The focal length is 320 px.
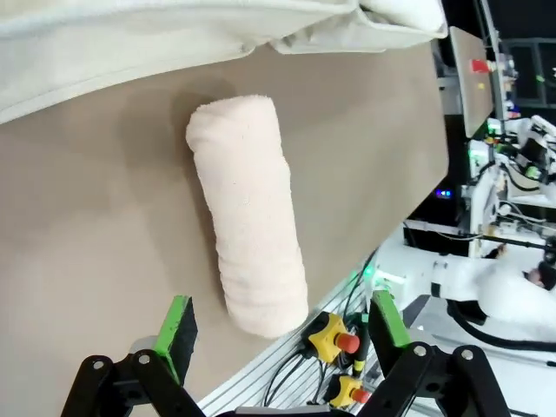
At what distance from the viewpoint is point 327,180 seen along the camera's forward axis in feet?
1.30

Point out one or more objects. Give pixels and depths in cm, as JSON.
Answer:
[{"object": "cream towel", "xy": [253, 218], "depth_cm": 24.0}]

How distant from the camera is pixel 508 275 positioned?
537mm

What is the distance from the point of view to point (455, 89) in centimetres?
146.9

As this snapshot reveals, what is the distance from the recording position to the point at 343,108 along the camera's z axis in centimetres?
40.8

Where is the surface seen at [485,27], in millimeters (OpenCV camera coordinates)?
(2492, -2232, 2705)

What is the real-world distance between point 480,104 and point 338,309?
174.9cm

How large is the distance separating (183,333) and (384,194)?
0.45 metres

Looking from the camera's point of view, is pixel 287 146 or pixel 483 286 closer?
pixel 287 146

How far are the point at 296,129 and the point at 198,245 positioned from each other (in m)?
0.17

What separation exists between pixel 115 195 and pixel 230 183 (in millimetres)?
91

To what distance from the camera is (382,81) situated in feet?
1.58

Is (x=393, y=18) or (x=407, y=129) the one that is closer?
(x=393, y=18)

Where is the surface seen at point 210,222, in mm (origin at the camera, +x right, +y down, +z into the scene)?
(-62, 9, 286)

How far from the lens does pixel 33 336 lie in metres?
0.18

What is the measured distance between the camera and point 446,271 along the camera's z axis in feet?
2.19

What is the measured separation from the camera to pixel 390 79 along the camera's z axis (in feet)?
1.65

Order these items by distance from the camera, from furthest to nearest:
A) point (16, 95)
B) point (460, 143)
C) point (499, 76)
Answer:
point (499, 76), point (460, 143), point (16, 95)
